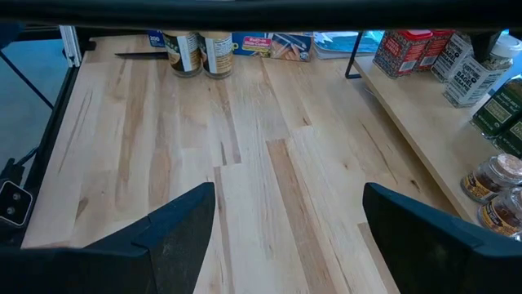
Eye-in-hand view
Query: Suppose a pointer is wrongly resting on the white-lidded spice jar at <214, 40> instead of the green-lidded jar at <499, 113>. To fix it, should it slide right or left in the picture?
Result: right
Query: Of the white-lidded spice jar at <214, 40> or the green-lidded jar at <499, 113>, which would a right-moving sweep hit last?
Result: the green-lidded jar
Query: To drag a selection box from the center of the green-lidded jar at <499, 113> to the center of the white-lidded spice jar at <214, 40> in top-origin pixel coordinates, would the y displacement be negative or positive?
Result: negative
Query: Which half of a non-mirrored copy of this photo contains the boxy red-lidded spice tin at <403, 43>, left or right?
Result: right
